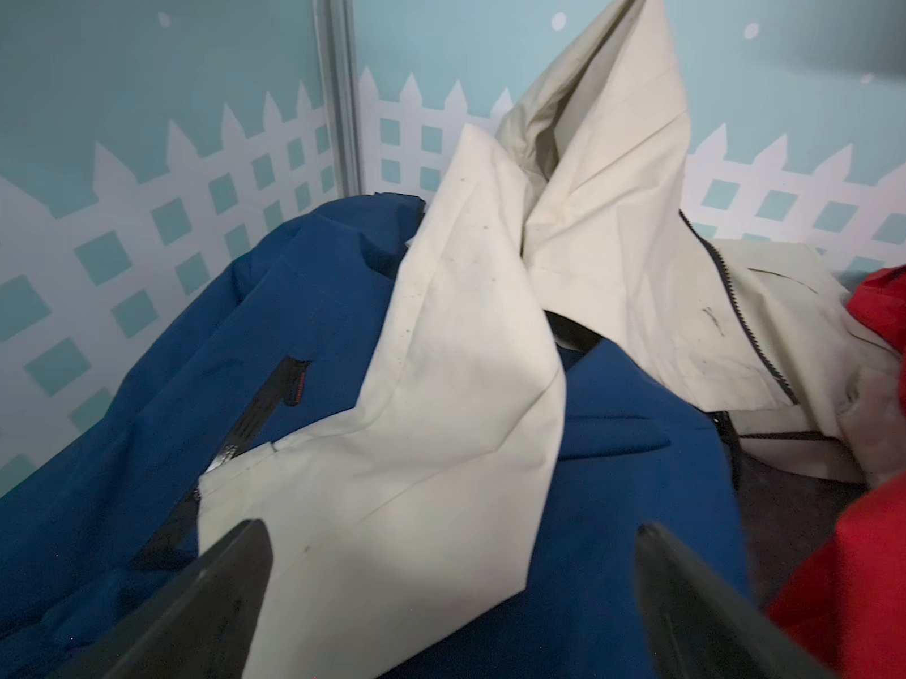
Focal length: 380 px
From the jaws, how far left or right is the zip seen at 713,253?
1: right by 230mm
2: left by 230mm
1
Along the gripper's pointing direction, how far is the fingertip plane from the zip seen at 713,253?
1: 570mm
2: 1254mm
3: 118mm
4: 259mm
4
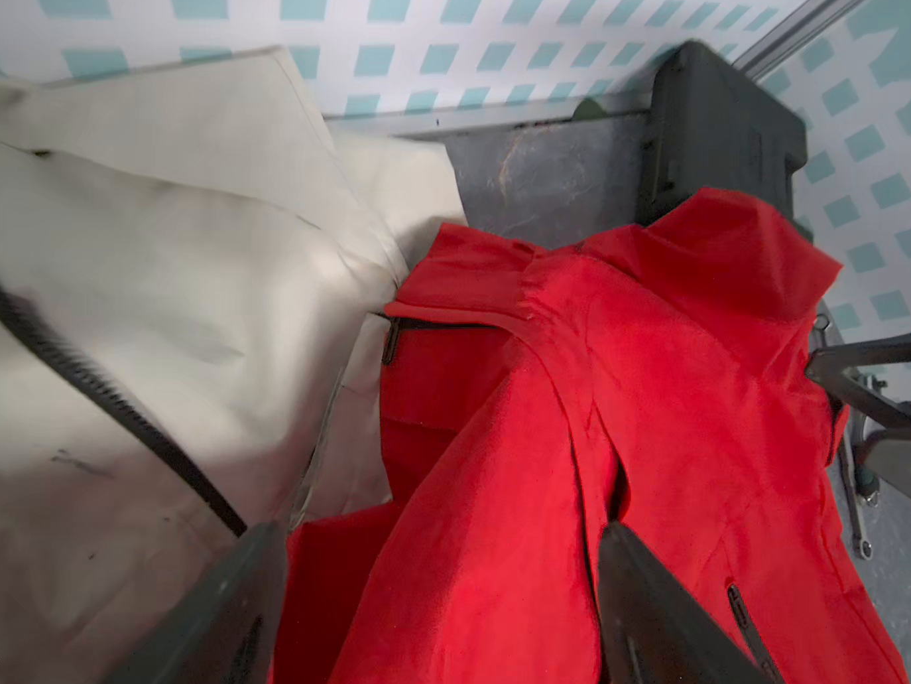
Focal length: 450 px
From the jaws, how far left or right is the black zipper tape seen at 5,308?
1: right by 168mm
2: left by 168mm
2
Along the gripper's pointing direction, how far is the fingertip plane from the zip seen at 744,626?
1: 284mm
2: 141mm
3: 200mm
2
